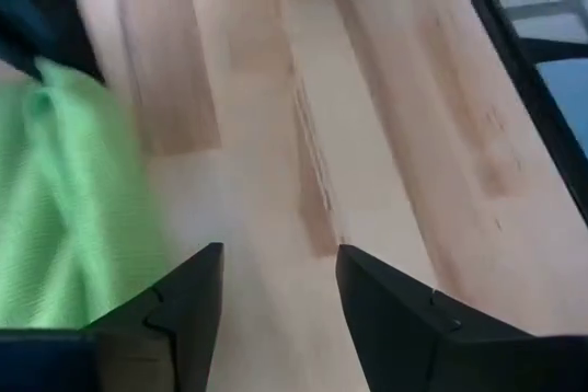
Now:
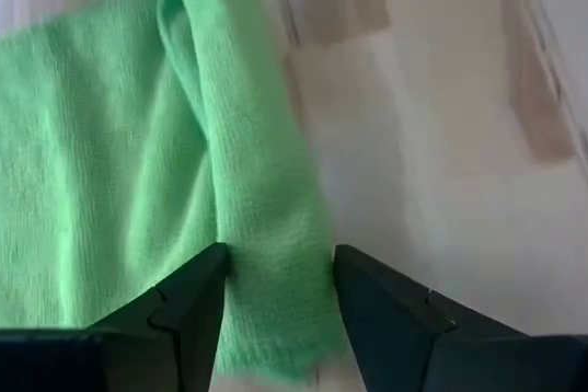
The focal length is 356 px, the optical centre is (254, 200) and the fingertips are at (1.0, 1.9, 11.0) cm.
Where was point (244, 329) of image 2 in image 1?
out of view
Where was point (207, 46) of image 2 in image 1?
[83, 144]
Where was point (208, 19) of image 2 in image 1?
[83, 120]
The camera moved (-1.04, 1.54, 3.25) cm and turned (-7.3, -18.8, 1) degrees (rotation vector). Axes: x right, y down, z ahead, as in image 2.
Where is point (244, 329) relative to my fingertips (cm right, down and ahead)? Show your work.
Same point in image 1: out of view, so can't triangulate
Estimated depth ~ 10.5 cm
Right of the camera = (x - centre x) * depth / focal length = (244 - 254) * 10.5 / 356 = -0.3 cm
Down from the camera = (y - centre y) * depth / focal length = (329 - 200) * 10.5 / 356 = 3.8 cm
From the fingertips = (right, down, depth) - fingertips = (-0.3, 3.8, 10.5) - (1.0, 1.9, 11.0) = (-1.3, 1.9, -0.5) cm
Between the fingers? maybe
